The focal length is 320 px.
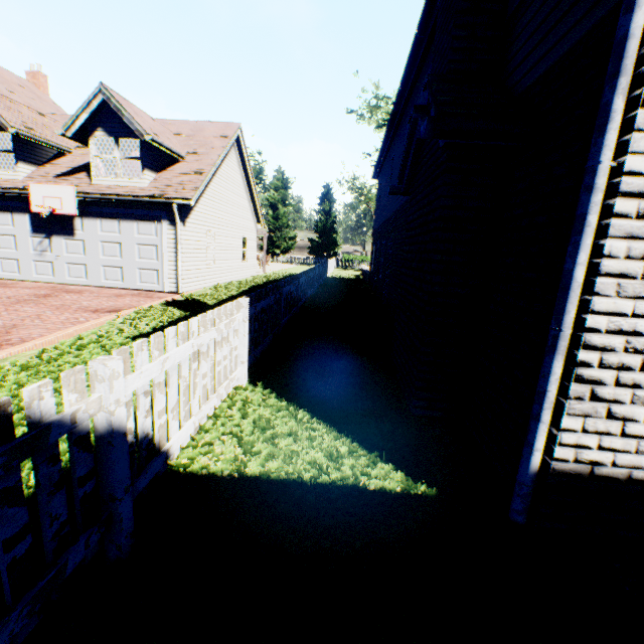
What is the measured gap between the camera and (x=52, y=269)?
12891 mm

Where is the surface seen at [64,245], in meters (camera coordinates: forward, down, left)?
(12.65, -3.02, 10.10)

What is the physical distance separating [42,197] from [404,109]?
43.5 ft

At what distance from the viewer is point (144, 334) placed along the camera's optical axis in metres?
6.71

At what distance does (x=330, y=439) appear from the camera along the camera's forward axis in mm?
3570

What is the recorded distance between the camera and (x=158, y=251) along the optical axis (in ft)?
40.7

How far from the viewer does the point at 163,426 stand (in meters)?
2.72

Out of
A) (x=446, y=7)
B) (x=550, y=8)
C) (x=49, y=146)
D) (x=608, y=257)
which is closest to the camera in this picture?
(x=608, y=257)

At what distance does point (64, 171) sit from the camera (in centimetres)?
1283

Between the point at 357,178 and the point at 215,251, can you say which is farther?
the point at 357,178

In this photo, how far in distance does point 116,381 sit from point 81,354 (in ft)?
15.5

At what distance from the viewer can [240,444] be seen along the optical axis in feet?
11.2

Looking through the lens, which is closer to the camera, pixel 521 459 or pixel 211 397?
pixel 521 459

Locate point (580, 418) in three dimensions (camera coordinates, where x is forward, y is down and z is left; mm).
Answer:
(2186, 652, -1752)

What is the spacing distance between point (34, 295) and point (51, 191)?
402cm

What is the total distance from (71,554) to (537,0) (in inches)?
218

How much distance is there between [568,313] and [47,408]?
120 inches

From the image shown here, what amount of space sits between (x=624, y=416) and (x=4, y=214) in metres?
18.4

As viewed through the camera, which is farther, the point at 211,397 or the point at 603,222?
the point at 211,397

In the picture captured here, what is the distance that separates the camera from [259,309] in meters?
5.39

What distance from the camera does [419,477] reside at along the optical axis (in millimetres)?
3119

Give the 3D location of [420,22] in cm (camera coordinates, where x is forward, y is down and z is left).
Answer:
(682, -634, -208)

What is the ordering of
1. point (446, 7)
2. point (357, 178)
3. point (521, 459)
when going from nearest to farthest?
point (521, 459) < point (446, 7) < point (357, 178)
